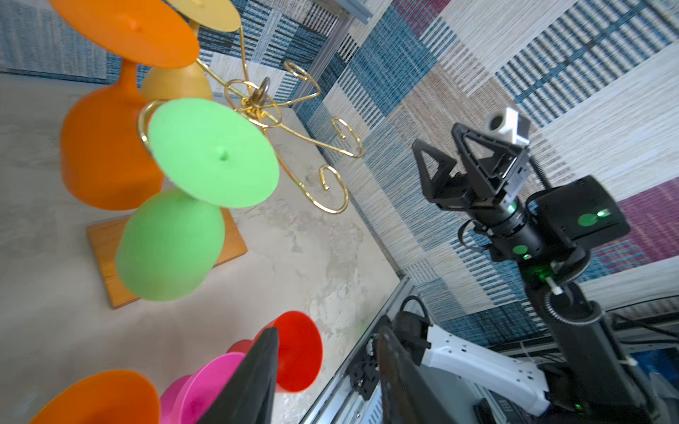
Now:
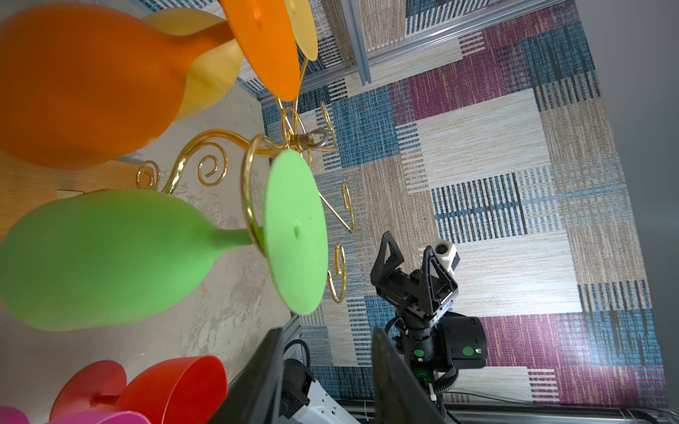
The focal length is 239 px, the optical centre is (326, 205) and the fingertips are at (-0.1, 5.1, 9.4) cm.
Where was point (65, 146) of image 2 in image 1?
[118, 188]
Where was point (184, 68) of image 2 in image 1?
[130, 96]
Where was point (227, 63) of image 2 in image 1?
[192, 82]
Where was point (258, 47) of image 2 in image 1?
[143, 46]
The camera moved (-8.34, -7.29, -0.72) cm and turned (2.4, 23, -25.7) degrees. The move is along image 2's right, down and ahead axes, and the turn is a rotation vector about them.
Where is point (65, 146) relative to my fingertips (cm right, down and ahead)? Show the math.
Match in image 1: (118, 188)
Lens distortion: small
With the camera's turn undone = (118, 188) rotated by (-2.4, -23, 25.7) degrees = (-95, 14)
Disparity in x = -95 - 65 = -160 px
Pixels from centre = -95 - 326 = -421 px
Depth = (focal length * move right - pixels from centre * move ahead) / disparity = (239 * (-8.34) - (-421) * (-0.72)) / (-160) = (-1993.26 - 303.12) / (-160) = -2296.38 / (-160) = 14.4 cm
Right of the camera: about -15.7 cm
Down from the camera: about -3.3 cm
From the fingertips = (right, down, depth) - fingertips = (-15.7, -3.3, 14.4) - (-0.1, 5.1, 9.4) = (-15.6, -8.4, 5.0) cm
Would the fingertips close on that exact spot? no
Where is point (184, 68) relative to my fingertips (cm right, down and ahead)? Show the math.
Match in image 1: (130, 96)
Lens distortion: small
With the camera's turn undone = (130, 96) rotated by (-2.4, -23, 25.7) degrees = (17, -82)
Disparity in x = 17 - 184 = -167 px
Pixels from centre = 17 - 326 = -309 px
Depth = (focal length * move right - pixels from centre * move ahead) / disparity = (239 * (-8.34) - (-309) * (-0.72)) / (-167) = (-1993.26 - 222.48) / (-167) = -2215.74 / (-167) = 13.3 cm
Right of the camera: about -7.9 cm
Down from the camera: about -7.2 cm
From the fingertips = (right, down, depth) - fingertips = (-7.9, -7.2, 13.3) - (-0.1, 5.1, 9.4) = (-7.8, -12.3, 3.9) cm
Would the fingertips close on that exact spot? no
